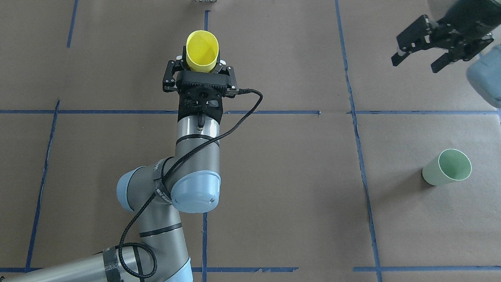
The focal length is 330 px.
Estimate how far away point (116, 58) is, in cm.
95.6
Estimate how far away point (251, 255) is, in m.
0.766
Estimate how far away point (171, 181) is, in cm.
52.8
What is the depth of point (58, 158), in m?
0.850
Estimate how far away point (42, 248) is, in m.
0.767
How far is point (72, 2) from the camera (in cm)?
102.6
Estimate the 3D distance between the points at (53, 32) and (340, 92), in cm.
84.9
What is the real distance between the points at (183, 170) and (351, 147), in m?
0.533
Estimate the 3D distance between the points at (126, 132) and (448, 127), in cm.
85.5
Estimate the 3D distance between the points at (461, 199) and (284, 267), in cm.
47.5
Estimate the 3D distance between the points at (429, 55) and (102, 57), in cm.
94.8
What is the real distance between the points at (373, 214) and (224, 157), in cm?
38.5
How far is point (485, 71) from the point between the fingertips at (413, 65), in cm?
21.8
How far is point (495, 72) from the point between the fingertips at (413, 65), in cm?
22.4
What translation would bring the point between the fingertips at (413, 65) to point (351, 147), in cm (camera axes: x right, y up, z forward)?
-3.1, -15.6, 21.7
